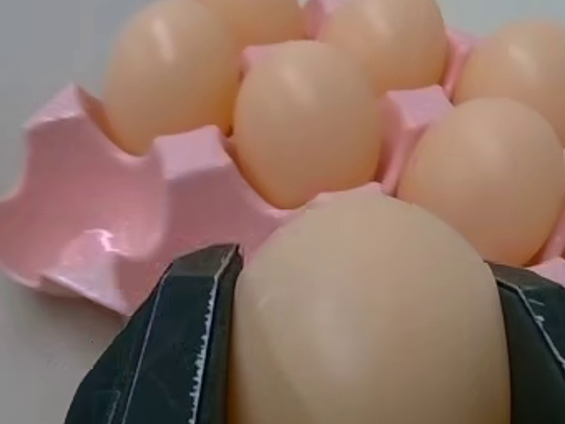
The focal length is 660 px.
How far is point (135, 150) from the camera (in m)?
0.180
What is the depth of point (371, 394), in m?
0.070
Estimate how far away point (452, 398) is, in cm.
7.2
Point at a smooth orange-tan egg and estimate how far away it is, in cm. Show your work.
Pixel: (484, 168)
Edges: (430, 127), (555, 218)
Span in pixels = sqrt((555 - 430)^2 + (218 - 127)^2) = 155 px
Real span ≈ 3.9 cm
Distance from the camera = focal length * real span / span in pixels = 660 * 3.9 / 155 = 16.6 cm
